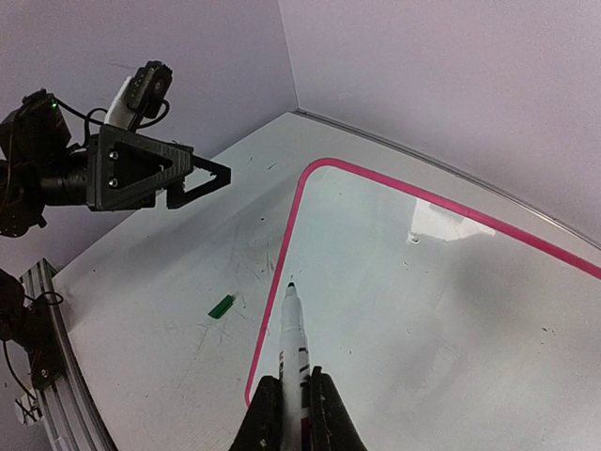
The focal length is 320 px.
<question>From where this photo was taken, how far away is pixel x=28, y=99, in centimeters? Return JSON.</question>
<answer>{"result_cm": 22.8}</answer>
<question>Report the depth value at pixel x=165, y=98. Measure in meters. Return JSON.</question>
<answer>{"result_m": 0.624}</answer>
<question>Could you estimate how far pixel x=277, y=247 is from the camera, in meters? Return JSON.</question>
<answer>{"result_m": 0.513}</answer>
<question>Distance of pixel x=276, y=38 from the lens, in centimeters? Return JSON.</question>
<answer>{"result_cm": 73.9}</answer>
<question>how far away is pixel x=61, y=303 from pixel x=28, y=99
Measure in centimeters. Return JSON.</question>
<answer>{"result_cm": 43.6}</answer>
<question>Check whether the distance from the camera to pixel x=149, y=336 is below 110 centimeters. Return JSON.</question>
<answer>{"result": true}</answer>
